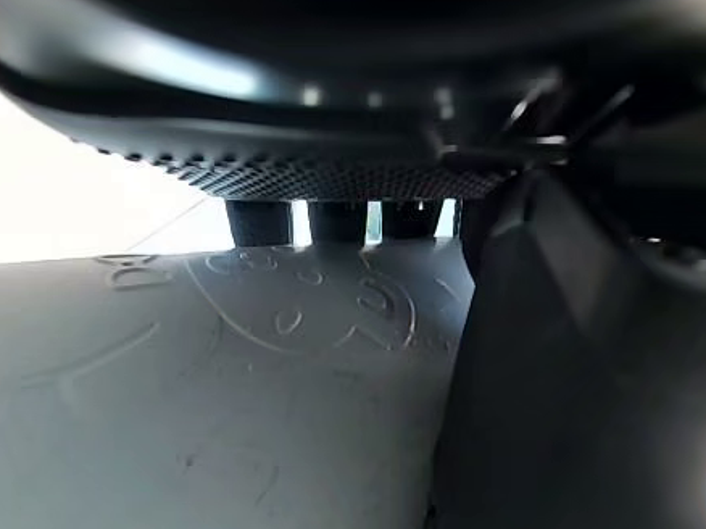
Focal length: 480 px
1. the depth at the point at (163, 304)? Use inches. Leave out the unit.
3.1
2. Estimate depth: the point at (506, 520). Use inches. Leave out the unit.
2.2
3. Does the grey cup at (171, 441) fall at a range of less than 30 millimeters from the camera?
No.
